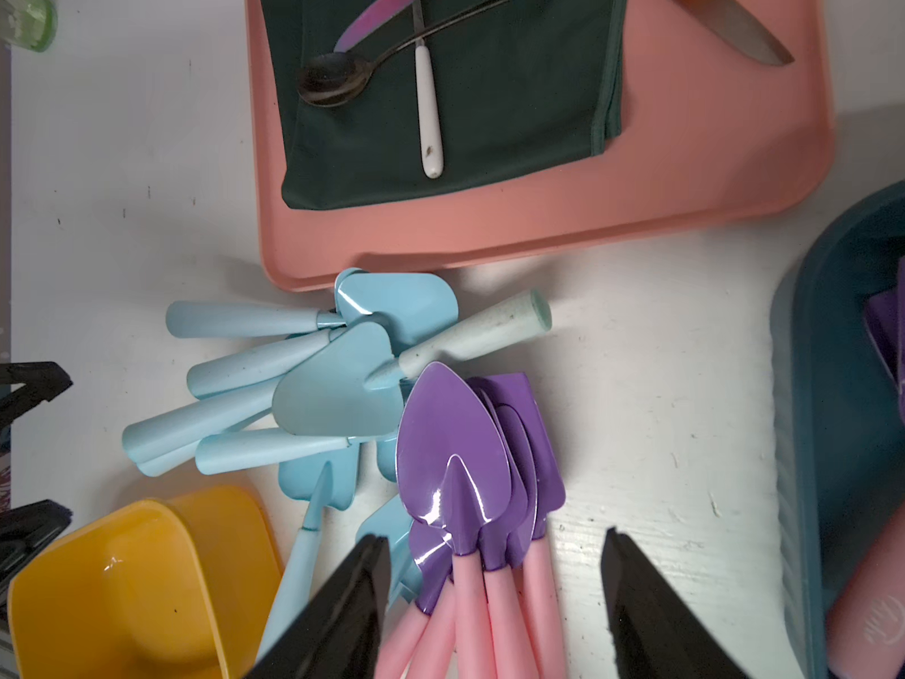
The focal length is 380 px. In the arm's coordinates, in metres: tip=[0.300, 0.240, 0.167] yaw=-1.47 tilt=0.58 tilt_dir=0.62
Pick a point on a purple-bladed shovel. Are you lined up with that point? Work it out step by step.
Purple-bladed shovel: at (453, 477)
Spot straight below the gripper: (569, 428)
Error right in the image ≈ -0.068 m
Error up in the image ≈ -0.028 m
Image right, in the arm's axes = (cos(yaw), sin(yaw)) = (cos(-1.47), sin(-1.47)) = (0.101, -0.995)
Image up, in the arm's axes = (-sin(yaw), cos(yaw)) = (0.995, 0.101)
Move = error right * image right + error up * image up = -0.068 * (0.101, -0.995) + (-0.028) * (0.995, 0.101) = (-0.035, 0.065) m
Goal = tip + move = (0.300, 0.240) + (-0.035, 0.065) = (0.265, 0.305) m
Distance to move = sqrt((-0.035)^2 + 0.065^2) = 0.074 m
Lined up (within 0.02 m)? 0.074 >= 0.02, so no
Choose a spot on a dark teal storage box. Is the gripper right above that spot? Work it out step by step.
Dark teal storage box: at (849, 458)
Spot straight below the gripper: (569, 428)
Error right in the image ≈ 0.143 m
Error up in the image ≈ -0.004 m
Image right, in the arm's axes = (cos(yaw), sin(yaw)) = (cos(-1.47), sin(-1.47)) = (0.101, -0.995)
Image up, in the arm's axes = (-sin(yaw), cos(yaw)) = (0.995, 0.101)
Move = error right * image right + error up * image up = 0.143 * (0.101, -0.995) + (-0.004) * (0.995, 0.101) = (0.010, -0.143) m
Goal = tip + move = (0.300, 0.240) + (0.010, -0.143) = (0.310, 0.097) m
Distance to move = sqrt(0.010^2 + (-0.143)^2) = 0.143 m
Lined up (within 0.02 m)? 0.143 >= 0.02, so no
